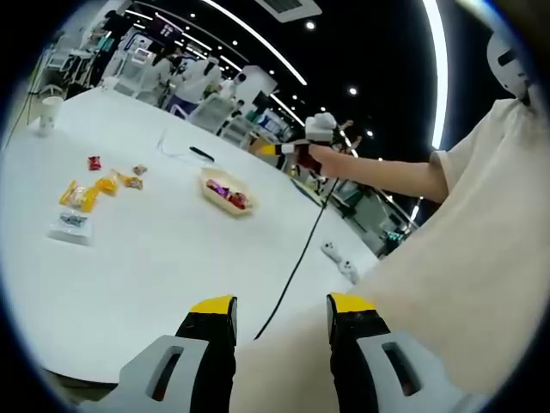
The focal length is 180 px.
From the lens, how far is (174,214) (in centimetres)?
33.2

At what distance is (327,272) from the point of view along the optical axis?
0.61 metres

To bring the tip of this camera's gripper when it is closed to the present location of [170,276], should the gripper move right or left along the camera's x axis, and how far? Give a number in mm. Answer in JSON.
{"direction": "left", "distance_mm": 158}

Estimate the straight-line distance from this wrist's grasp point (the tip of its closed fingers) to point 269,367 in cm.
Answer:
19.9

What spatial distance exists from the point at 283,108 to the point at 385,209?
4.27 m

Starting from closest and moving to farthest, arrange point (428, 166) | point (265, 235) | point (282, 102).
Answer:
point (428, 166)
point (265, 235)
point (282, 102)

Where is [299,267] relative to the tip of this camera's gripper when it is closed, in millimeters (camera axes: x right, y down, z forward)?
(63, 112, 388)

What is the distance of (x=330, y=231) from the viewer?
1111 mm

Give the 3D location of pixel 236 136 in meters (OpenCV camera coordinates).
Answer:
(-0.753, -1.344, 3.022)

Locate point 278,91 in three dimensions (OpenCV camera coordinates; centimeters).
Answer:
(-2.0, -355.4, 458.6)

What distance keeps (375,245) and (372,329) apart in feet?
17.25

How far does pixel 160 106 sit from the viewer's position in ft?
6.47

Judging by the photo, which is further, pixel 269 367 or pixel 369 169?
pixel 369 169

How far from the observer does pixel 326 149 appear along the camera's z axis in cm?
41.7

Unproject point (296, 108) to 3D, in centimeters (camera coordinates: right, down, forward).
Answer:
(51.3, -302.1, 476.6)

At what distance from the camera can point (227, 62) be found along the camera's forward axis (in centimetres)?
408.7

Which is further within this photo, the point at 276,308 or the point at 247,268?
the point at 247,268

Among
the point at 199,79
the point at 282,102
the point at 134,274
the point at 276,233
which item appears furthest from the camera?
the point at 282,102

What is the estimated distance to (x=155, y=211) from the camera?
0.29 meters

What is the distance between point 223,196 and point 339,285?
1.593ft

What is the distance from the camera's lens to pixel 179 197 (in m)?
0.38

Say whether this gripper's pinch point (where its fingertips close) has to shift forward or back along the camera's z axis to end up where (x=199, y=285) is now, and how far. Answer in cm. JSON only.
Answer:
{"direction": "forward", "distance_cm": 12.9}

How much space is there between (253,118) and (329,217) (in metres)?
3.25

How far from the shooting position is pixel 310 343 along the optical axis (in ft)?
0.95

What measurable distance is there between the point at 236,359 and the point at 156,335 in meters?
0.11

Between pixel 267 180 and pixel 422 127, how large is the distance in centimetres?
346.3

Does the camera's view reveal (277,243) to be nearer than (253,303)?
No
